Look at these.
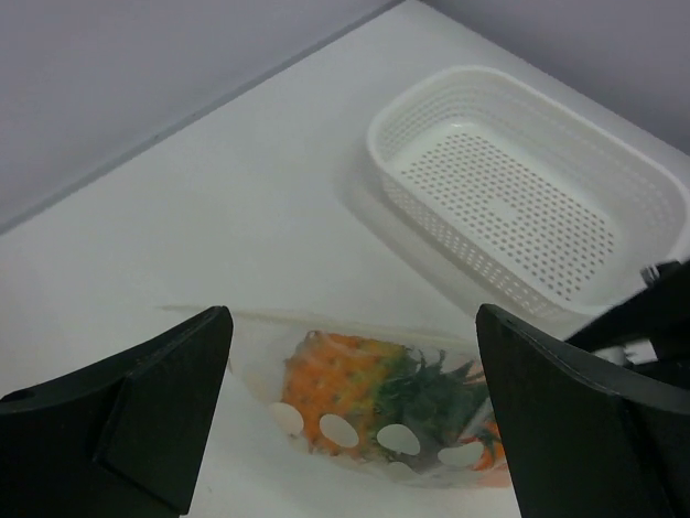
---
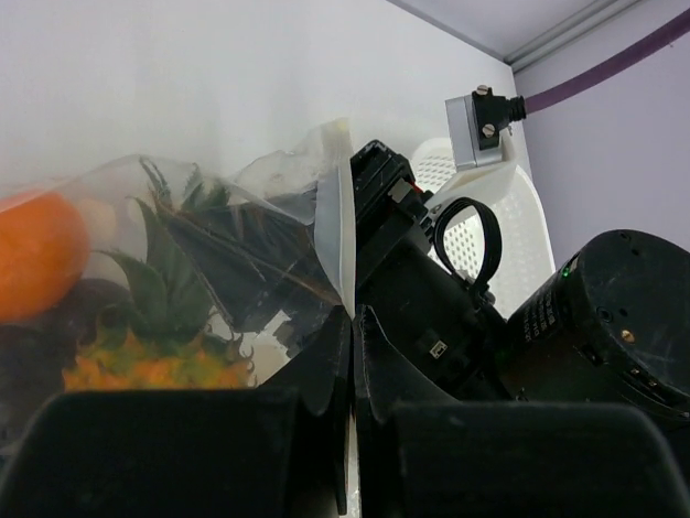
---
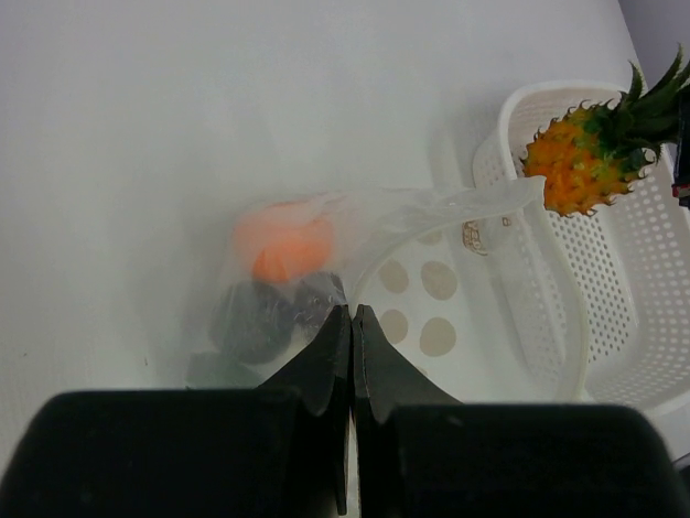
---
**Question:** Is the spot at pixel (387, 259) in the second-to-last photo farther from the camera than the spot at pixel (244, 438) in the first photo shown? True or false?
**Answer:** false

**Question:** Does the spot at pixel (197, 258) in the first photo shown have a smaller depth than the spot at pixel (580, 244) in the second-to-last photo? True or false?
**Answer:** true

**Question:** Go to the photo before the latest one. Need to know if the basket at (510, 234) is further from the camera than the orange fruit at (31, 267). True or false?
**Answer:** true

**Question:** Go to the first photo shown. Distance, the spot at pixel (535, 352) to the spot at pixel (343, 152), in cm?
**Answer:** 54.5 centimetres

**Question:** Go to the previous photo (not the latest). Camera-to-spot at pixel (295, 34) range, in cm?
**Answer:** 45.7 centimetres

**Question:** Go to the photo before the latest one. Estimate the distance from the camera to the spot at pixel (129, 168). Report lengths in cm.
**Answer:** 32.6 centimetres

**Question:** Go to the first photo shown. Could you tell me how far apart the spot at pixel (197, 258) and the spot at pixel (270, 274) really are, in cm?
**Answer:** 9.5 centimetres

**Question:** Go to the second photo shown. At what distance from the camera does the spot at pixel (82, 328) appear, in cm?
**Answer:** 27.5 centimetres

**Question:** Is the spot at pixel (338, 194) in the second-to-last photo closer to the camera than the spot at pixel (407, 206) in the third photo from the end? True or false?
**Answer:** true

